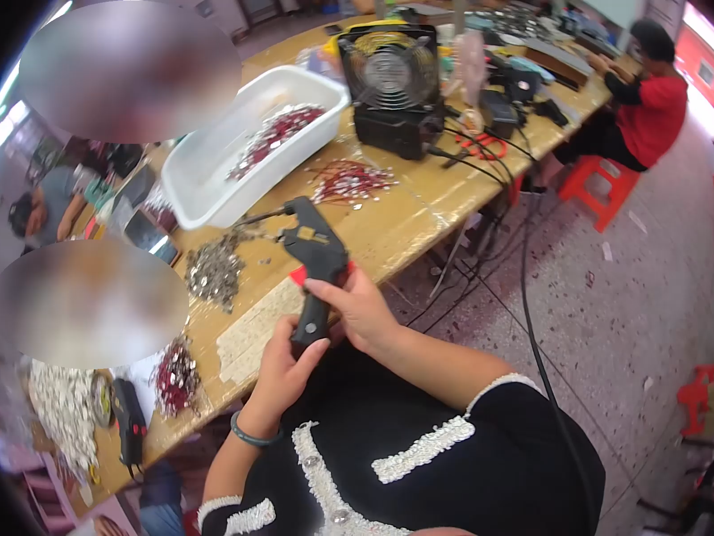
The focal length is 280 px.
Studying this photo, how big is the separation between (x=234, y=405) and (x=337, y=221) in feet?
1.116

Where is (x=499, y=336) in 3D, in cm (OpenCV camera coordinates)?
(60.5, 29.1, 103.0)

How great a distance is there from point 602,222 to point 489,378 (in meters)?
1.571

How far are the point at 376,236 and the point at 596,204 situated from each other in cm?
161.3

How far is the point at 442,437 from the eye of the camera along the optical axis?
0.623 ft

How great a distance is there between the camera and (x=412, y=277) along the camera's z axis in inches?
44.02

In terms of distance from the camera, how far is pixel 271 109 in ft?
1.849

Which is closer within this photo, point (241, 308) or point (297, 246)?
point (297, 246)

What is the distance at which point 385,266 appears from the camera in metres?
0.397

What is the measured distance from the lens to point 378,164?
47.4 centimetres

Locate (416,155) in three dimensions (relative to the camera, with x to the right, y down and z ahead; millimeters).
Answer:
(104, -202, 458)

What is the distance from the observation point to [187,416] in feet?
1.151

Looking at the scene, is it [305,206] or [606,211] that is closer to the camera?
[305,206]

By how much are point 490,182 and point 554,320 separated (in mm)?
962

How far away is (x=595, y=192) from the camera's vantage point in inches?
45.62

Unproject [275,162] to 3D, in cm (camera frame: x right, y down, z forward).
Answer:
(-14.0, -17.8, 42.5)

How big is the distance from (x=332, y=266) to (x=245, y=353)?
0.202 m

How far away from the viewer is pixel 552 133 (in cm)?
44.7

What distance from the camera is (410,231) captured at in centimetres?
41.1

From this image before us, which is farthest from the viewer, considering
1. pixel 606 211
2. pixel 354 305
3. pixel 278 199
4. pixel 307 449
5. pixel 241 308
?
pixel 606 211

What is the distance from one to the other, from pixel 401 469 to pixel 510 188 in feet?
4.333

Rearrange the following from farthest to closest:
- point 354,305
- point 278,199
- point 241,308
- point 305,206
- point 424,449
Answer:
point 278,199
point 241,308
point 305,206
point 354,305
point 424,449

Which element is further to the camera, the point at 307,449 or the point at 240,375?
the point at 240,375
